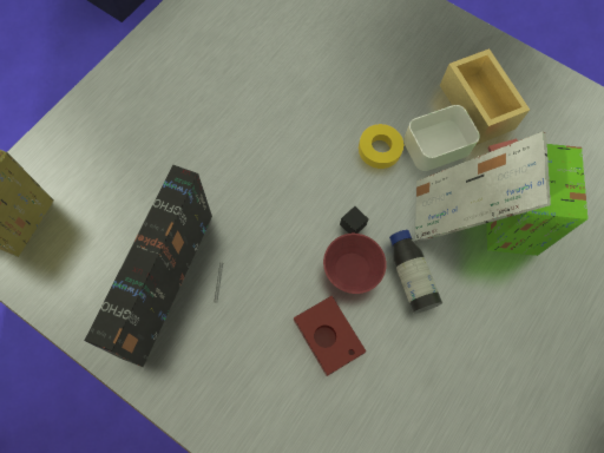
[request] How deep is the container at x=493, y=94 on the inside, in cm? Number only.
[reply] 4.9
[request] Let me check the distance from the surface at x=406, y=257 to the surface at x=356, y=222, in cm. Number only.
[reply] 8.8
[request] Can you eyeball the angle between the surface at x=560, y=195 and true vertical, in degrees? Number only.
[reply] 90
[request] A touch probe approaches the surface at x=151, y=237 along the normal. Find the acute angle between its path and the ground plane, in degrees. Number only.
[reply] 90
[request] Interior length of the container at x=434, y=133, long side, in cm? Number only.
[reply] 9.2
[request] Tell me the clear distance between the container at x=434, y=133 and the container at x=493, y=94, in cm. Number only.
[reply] 1.0
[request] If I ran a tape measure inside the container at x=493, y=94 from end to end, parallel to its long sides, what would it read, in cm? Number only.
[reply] 10.4
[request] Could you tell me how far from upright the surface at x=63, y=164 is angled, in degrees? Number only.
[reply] 90
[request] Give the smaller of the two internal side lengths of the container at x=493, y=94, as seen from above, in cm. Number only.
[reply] 5.6
